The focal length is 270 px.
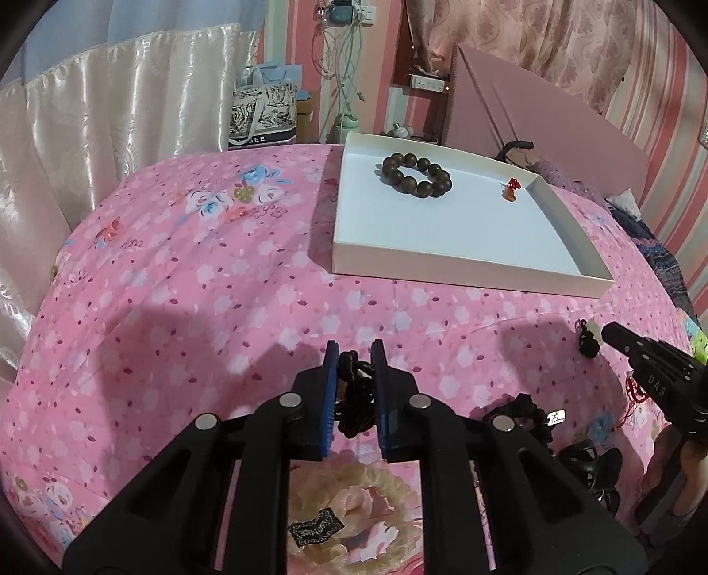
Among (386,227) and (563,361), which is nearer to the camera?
(563,361)

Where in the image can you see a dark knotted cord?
(354, 389)

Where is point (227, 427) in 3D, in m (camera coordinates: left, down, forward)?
(0.036, 0.041, 0.063)

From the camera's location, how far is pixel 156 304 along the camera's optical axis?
166 millimetres

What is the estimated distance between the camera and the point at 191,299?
18.1cm

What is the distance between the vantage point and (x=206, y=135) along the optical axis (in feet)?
1.591

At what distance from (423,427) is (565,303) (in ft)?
0.858

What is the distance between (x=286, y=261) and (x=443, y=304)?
0.132 m

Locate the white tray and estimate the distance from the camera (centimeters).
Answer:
(469, 272), 21.1 centimeters

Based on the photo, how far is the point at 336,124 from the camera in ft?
3.377

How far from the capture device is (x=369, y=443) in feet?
0.455

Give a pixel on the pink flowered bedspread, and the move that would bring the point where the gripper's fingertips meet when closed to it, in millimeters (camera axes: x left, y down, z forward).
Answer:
(177, 309), offset (130, -14, 42)

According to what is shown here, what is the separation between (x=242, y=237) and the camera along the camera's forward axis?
228 mm

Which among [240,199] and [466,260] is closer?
[466,260]

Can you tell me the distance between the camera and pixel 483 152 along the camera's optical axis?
3.412 feet

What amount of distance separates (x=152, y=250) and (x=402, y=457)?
0.254m

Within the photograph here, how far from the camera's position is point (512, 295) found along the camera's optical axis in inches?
8.90

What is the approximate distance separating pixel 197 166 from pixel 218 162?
3.4cm

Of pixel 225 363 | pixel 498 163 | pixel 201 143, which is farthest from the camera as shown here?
pixel 201 143

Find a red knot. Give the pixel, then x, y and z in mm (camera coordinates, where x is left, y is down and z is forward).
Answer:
[510,190], at (-237, -137, 349)

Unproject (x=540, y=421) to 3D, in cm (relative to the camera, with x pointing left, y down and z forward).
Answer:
(-12.4, 9.3, 13.3)
